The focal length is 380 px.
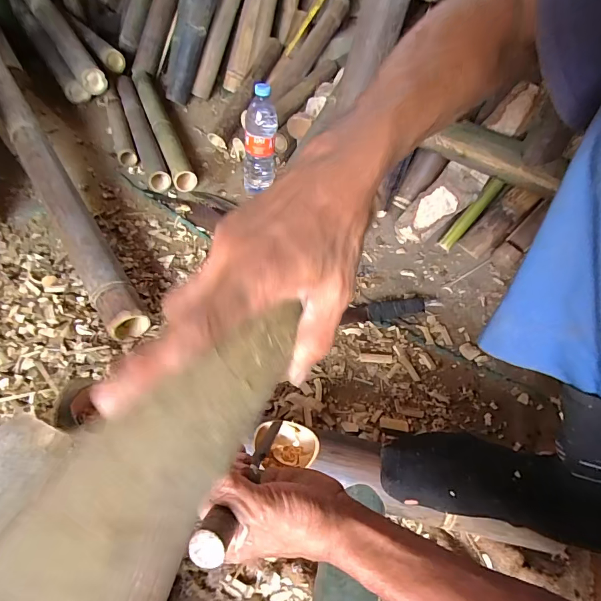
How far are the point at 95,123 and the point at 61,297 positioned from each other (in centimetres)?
68.0

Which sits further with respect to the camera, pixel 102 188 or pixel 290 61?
pixel 290 61

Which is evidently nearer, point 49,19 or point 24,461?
point 24,461

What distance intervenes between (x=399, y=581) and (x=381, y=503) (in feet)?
0.61

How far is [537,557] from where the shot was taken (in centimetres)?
45.2

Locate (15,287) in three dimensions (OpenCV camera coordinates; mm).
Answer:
(-514, -25, 679)

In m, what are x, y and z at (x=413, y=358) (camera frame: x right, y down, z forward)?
(0.185, 0.095, 0.639)

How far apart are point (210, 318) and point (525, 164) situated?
0.59 m

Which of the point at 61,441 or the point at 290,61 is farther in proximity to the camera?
the point at 290,61

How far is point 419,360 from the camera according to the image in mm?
637

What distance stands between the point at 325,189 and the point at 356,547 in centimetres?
25.5

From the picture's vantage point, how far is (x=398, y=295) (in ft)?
2.37

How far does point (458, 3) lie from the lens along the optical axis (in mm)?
292

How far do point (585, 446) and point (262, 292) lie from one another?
329 mm

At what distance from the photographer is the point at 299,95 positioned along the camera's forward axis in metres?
1.01

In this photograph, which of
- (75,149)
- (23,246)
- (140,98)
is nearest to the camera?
(23,246)

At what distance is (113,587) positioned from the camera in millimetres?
134

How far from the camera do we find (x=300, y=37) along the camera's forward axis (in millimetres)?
1154

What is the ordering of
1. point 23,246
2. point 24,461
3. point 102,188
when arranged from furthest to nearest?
point 102,188 → point 23,246 → point 24,461

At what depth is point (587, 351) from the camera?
11.82 inches

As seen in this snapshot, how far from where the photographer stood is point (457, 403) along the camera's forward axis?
1.943 ft

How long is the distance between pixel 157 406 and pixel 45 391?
49.8 cm

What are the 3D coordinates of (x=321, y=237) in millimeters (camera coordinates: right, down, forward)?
(11, -36, 215)
